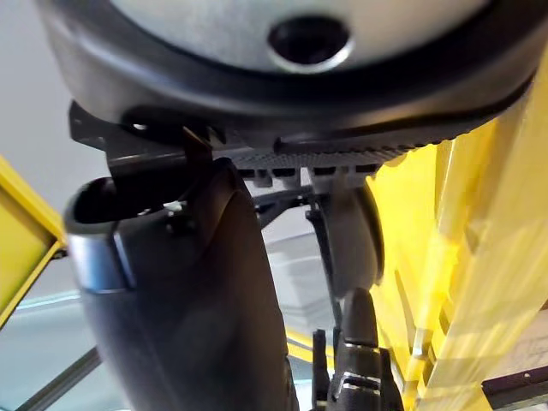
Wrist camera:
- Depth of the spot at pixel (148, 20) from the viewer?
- about 4.3 centimeters
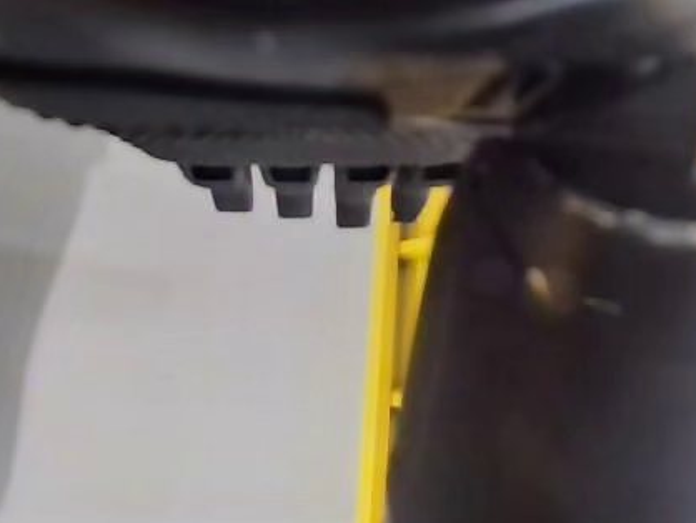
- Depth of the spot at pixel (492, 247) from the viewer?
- about 5.9 centimeters
